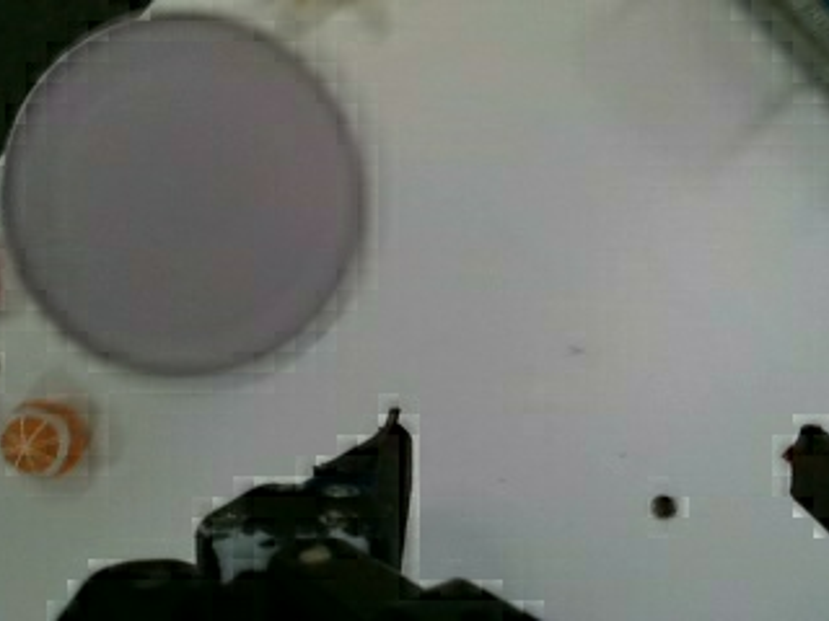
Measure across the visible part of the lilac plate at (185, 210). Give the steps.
Real size ≈ 23.2 cm
Edges: (3, 196), (361, 196)
Size in the image = 361 - 3 = 358 px
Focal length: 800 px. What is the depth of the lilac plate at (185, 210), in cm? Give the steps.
Distance = focal length × real size / size in the image = 800 × 23.2 / 358 = 51.8 cm
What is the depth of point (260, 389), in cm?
54.7
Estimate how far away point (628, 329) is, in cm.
55.3
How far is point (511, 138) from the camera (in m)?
0.541
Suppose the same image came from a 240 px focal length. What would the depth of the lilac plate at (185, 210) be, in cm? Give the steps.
Distance = focal length × real size / size in the image = 240 × 23.2 / 358 = 15.6 cm
